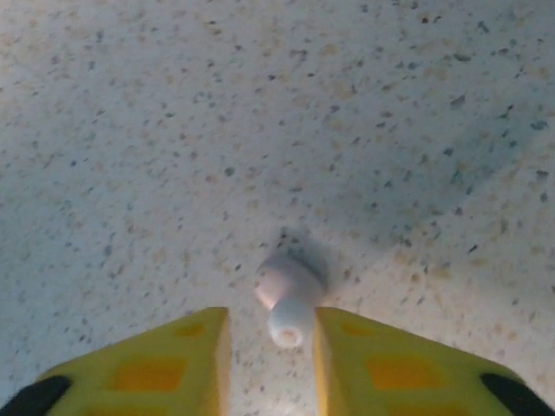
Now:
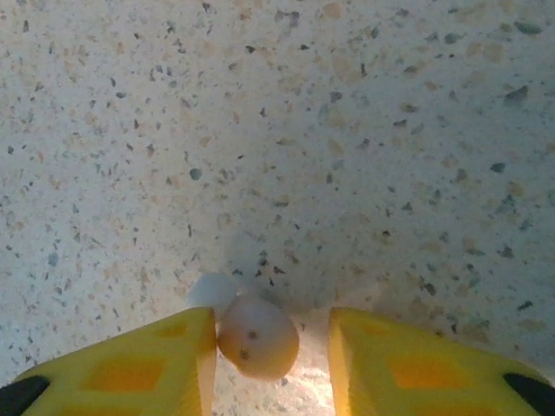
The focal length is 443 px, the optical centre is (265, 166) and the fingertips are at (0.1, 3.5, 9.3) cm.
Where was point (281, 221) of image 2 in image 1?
[296, 202]
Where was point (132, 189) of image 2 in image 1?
[178, 187]
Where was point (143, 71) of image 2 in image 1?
[188, 96]
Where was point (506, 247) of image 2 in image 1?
[457, 208]
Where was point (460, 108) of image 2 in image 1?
[421, 112]
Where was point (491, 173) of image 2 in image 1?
[444, 156]
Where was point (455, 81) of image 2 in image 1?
[417, 94]
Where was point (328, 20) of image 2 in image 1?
[327, 56]
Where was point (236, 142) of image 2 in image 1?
[262, 145]
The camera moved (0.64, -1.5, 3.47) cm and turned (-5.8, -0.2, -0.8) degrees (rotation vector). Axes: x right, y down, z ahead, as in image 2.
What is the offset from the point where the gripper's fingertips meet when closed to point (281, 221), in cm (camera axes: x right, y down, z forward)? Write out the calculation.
In image 1: (296, 202)
Lens distortion: small
With the camera's turn undone = (296, 202) rotated by (5.8, 0.2, 0.8) degrees = (297, 158)
Shift in y = 158 − 221 = -63 px
Pixels from centre = 158 − 166 = -8 px
Depth = (focal length × move down − pixels from centre × move ahead) ÷ shift = (443 × (-1.5) − (-8) × 3.47) ÷ (-63) = (-664.5 − (-27.76)) ÷ (-63) = -636.74 ÷ (-63) = 10.1 cm
Right of the camera = (x − centre x) × depth ÷ focal length = (281 − 265) × 10.1 ÷ 443 = 0.4 cm
Down from the camera = (y − centre y) × depth ÷ focal length = (221 − 166) × 10.1 ÷ 443 = 1.3 cm
From the fingertips = (right, down, depth) − fingertips = (0.4, 1.3, 10.1) − (0.1, 3.5, 9.3) = (0.3, -2.2, 0.8) cm
Between the fingers? no
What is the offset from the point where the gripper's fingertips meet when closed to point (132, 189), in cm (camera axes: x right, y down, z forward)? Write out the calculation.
In image 1: (178, 187)
Lens distortion: small
With the camera's turn undone = (178, 187) rotated by (5.8, 0.2, 0.8) degrees = (180, 141)
Shift in x = 180 − 132 = 48 px
Pixels from centre = 180 − 265 = -85 px
Depth = (focal length × move right − pixels from centre × move ahead) ÷ shift = (443 × 0.64 − (-85) × 3.47) ÷ 48 = (283.52 − (-294.95)) ÷ 48 = 578.47 ÷ 48 = 12.1 cm
Right of the camera = (x − centre x) × depth ÷ focal length = (132 − 265) × 12.1 ÷ 443 = -3.6 cm
Down from the camera = (y − centre y) × depth ÷ focal length = (189 − 166) × 12.1 ÷ 443 = 0.6 cm
From the fingertips = (right, down, depth) − fingertips = (-3.6, 0.6, 12.1) − (0.1, 3.5, 9.3) = (-3.7, -2.9, 2.8) cm
Between the fingers? no
